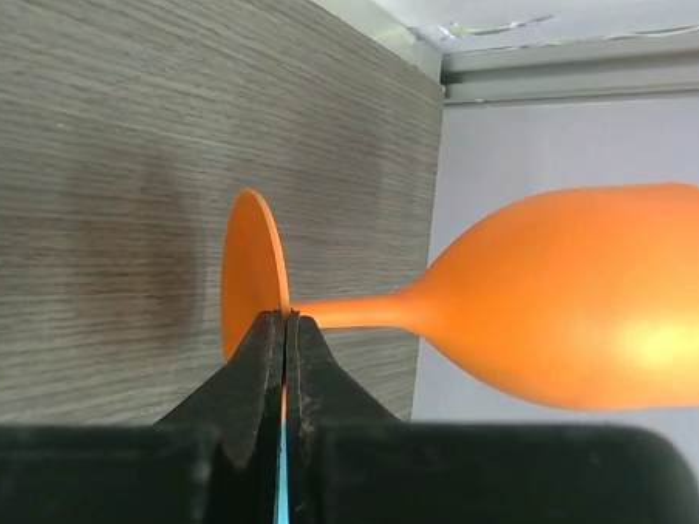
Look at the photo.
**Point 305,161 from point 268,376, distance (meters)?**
0.175 m

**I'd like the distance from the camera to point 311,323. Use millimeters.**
133 mm

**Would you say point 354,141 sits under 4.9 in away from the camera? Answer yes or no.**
no

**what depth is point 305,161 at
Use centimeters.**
26.3 cm

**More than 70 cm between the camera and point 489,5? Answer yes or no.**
no

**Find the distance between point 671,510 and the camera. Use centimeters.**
3.4 cm

